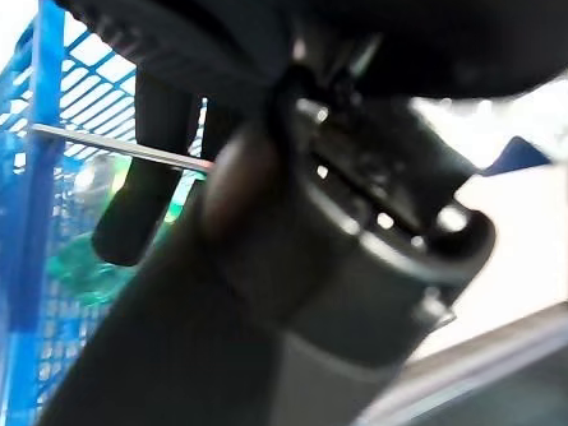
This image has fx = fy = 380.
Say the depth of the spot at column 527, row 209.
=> ~976 millimetres
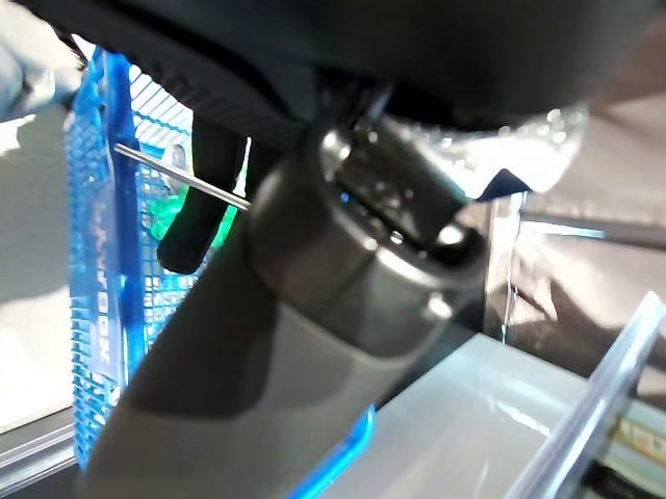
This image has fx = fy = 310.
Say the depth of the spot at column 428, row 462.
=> ~694 millimetres
